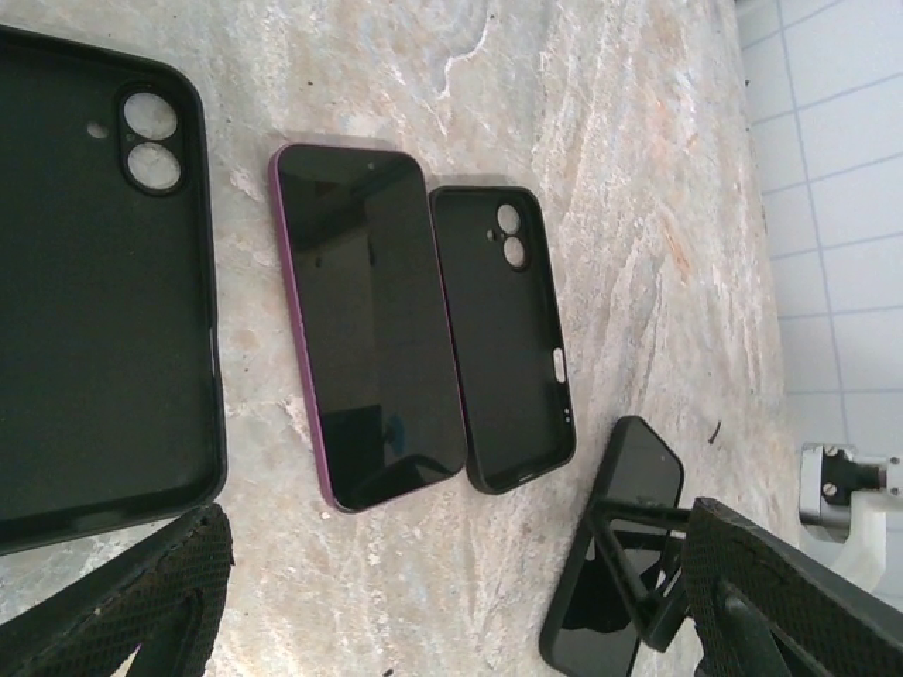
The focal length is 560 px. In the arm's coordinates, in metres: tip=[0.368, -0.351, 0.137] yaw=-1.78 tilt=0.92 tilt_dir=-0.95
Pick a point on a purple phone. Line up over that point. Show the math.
Purple phone: at (370, 325)
Going straight down, the gripper lands at: (218, 479)
Gap right in the image ≈ 0.057 m
Gap up in the image ≈ 0.058 m
Image right, in the arm's axes = (cos(yaw), sin(yaw)) = (cos(-1.78), sin(-1.78)) = (-0.208, -0.978)
Image up, in the arm's axes = (-sin(yaw), cos(yaw)) = (0.978, -0.208)
Move = gap right · image right + gap up · image up = 0.057 · (-0.208, -0.978) + 0.058 · (0.978, -0.208) = (0.045, -0.068) m
New position = tip + move = (0.368, -0.351) + (0.045, -0.068) = (0.413, -0.419) m
Length of the move = √(0.045² + (-0.068)²) = 0.082 m
Already lined up (within 0.02 m)? 0.082 ≥ 0.02, so no
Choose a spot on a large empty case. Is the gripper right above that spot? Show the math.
Large empty case: at (99, 282)
Going straight down, the gripper lands at: (218, 479)
Gap right in the image ≈ -0.039 m
Gap up in the image ≈ 0.063 m
Image right, in the arm's axes = (cos(yaw), sin(yaw)) = (cos(-1.78), sin(-1.78)) = (-0.208, -0.978)
Image up, in the arm's axes = (-sin(yaw), cos(yaw)) = (0.978, -0.208)
Move = gap right · image right + gap up · image up = -0.039 · (-0.208, -0.978) + 0.063 · (0.978, -0.208) = (0.070, 0.025) m
New position = tip + move = (0.368, -0.351) + (0.070, 0.025) = (0.438, -0.326) m
Length of the move = √(0.070² + 0.025²) = 0.074 m
Lined up (within 0.02 m)? 0.074 ≥ 0.02, so no
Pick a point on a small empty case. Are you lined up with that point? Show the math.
Small empty case: at (501, 340)
Going straight down, the gripper lands at: (218, 479)
Gap right in the image ≈ 0.138 m
Gap up in the image ≈ 0.060 m
Image right, in the arm's axes = (cos(yaw), sin(yaw)) = (cos(-1.78), sin(-1.78)) = (-0.208, -0.978)
Image up, in the arm's axes = (-sin(yaw), cos(yaw)) = (0.978, -0.208)
Move = gap right · image right + gap up · image up = 0.138 · (-0.208, -0.978) + 0.060 · (0.978, -0.208) = (0.030, -0.147) m
New position = tip + move = (0.368, -0.351) + (0.030, -0.147) = (0.398, -0.498) m
Length of the move = √(0.030² + (-0.147)²) = 0.150 m
Lined up (within 0.02 m)? 0.150 ≥ 0.02, so no
